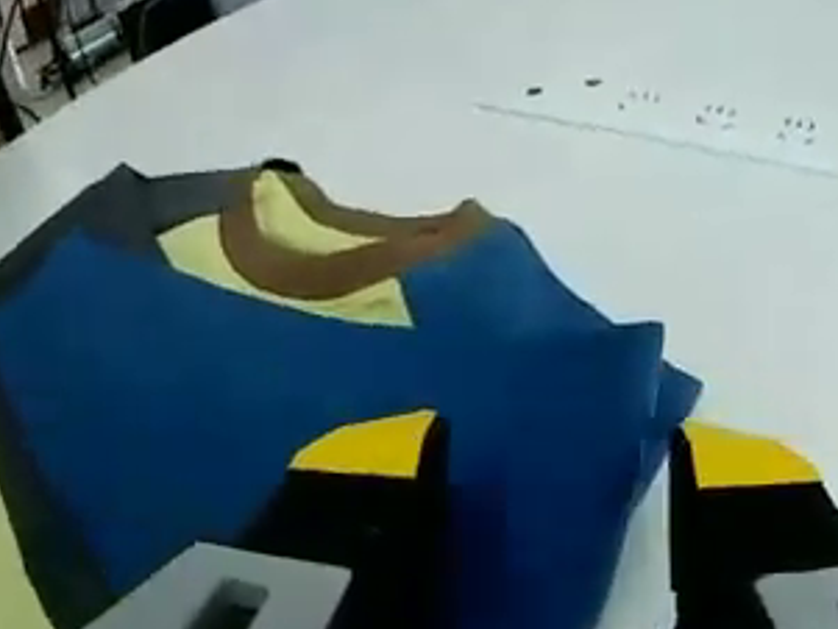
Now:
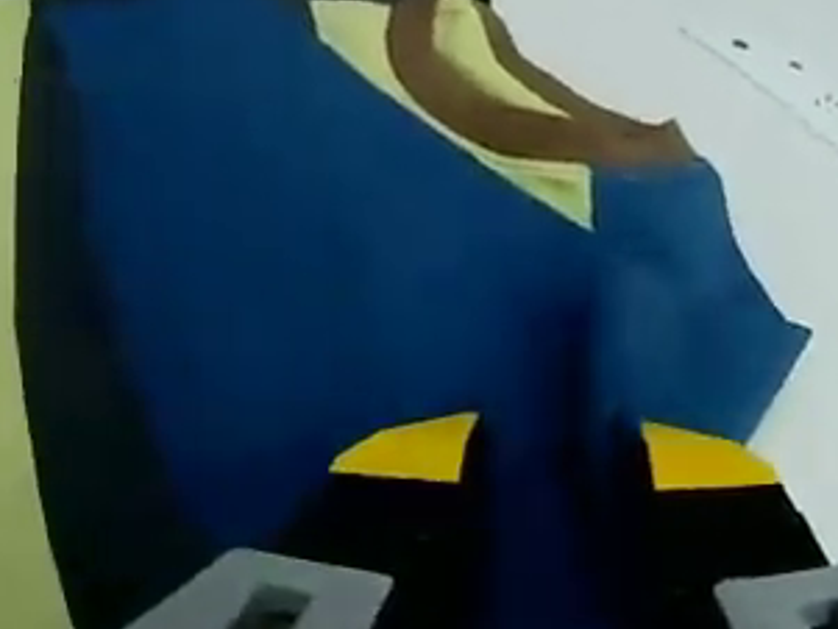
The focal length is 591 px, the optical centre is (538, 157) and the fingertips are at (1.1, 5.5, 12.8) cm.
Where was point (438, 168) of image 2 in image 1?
[287, 333]
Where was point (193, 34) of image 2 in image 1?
[80, 306]
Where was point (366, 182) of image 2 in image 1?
[234, 368]
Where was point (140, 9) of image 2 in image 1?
[34, 298]
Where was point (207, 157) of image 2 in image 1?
[118, 398]
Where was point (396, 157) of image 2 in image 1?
[254, 338]
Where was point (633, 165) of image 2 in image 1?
[439, 257]
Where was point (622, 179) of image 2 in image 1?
[432, 274]
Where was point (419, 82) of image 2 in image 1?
[254, 269]
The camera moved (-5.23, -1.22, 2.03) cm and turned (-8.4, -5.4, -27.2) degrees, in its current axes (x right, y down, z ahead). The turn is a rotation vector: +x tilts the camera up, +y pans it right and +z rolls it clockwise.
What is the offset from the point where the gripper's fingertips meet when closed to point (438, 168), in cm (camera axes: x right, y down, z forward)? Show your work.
Match in image 1: (287, 333)
Lens distortion: too large to triangulate
Depth by eye ≈ 17.7 cm
Right of the camera = (x − centre x) × depth ÷ focal length = (438 − 538) × 17.7 ÷ 591 = -3.0 cm
Down from the camera = (y − centre y) × depth ÷ focal length = (168 − 157) × 17.7 ÷ 591 = 0.3 cm
From the fingertips = (right, down, depth) − fingertips = (-3.0, 0.3, 17.7) − (1.1, 5.5, 12.8) = (-4.1, -5.2, 4.9) cm
Between the fingers? no
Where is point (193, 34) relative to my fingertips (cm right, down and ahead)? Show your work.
Match in image 1: (80, 306)
Lens distortion: too large to triangulate
Depth by eye ≈ 19.6 cm
Right of the camera ≈ -13.3 cm
Down from the camera ≈ -4.7 cm
From the fingertips = (right, down, depth) − fingertips = (-13.3, -4.7, 19.6) − (1.1, 5.5, 12.8) = (-14.4, -10.2, 6.8) cm
Between the fingers? no
